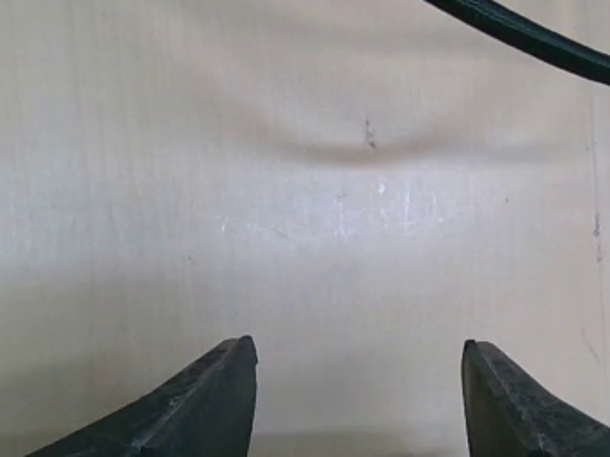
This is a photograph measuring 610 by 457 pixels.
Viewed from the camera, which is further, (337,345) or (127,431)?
(337,345)

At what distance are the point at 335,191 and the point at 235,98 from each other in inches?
1.60

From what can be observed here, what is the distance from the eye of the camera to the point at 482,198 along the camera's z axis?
0.241 meters

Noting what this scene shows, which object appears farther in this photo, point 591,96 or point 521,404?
point 591,96

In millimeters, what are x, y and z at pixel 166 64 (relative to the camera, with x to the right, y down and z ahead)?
(-38, -45, 204)

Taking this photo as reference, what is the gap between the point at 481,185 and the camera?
24.1cm

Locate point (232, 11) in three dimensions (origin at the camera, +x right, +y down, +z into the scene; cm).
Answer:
(-2.1, -6.3, 21.2)

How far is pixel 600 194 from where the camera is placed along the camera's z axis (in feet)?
0.858

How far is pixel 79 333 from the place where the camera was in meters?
0.189

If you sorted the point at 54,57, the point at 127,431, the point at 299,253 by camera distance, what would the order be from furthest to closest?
the point at 299,253 → the point at 54,57 → the point at 127,431

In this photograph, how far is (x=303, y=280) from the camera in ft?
0.701

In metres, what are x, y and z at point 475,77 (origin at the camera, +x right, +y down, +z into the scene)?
(0.060, -0.053, 0.243)

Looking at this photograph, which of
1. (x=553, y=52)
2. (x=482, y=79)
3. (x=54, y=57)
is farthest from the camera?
(x=482, y=79)

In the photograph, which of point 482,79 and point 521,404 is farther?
point 482,79

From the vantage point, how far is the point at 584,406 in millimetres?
252

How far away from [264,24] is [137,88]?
0.043 meters

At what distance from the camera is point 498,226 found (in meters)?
0.242

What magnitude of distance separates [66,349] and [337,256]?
8.2cm

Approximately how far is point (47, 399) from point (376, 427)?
0.097 meters

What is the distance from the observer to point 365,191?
0.734 ft

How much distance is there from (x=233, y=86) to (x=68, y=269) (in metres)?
0.070

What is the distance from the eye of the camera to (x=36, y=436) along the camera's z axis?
0.183 meters
